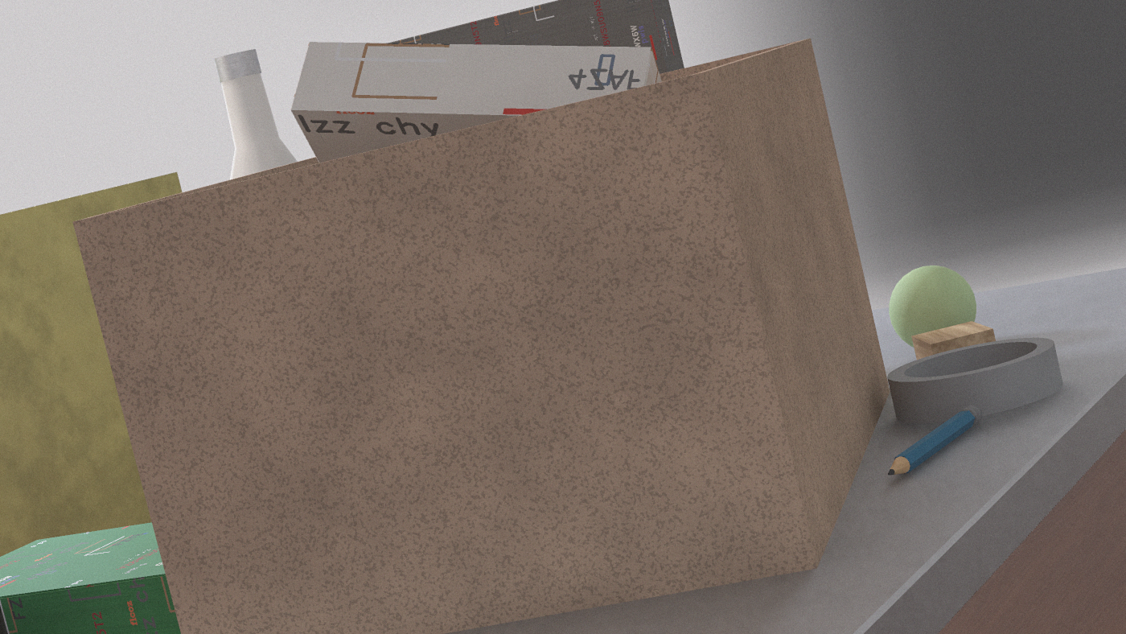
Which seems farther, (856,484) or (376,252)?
(856,484)

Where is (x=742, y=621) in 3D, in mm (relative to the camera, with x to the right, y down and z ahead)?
(73, 124, 892)

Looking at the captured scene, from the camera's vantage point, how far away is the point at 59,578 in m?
1.180

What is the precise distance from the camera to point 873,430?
1224 millimetres

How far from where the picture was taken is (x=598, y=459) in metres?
0.963

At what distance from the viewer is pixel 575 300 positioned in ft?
3.130

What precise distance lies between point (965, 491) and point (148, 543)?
469mm

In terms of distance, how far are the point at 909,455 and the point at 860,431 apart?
0.077 meters

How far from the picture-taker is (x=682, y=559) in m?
0.962

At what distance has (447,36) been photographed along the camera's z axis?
1471mm

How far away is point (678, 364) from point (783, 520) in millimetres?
82

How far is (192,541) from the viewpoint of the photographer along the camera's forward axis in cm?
101.3

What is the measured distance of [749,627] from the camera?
88.1cm

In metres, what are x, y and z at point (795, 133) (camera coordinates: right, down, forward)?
(0.123, -0.097, 1.160)

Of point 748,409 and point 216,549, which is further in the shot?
point 216,549

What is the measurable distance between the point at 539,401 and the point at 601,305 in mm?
52

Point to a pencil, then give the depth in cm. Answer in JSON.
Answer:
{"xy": [935, 440], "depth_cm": 112.2}
